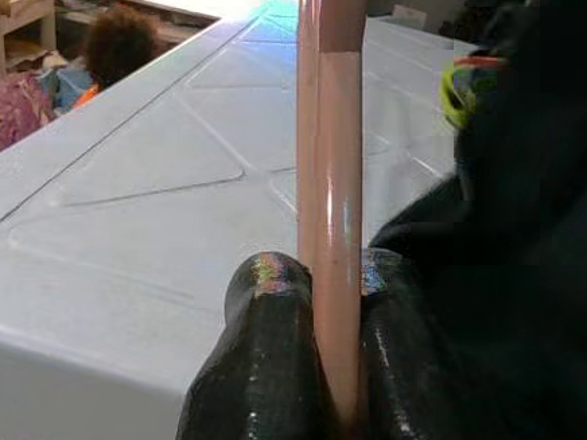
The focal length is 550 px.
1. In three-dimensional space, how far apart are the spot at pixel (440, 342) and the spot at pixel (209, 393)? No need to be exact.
3 cm
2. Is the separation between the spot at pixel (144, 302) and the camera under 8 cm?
no
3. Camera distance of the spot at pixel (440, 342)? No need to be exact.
6 cm
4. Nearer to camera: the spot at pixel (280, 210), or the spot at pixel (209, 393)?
the spot at pixel (209, 393)
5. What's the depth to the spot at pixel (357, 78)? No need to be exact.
8 cm
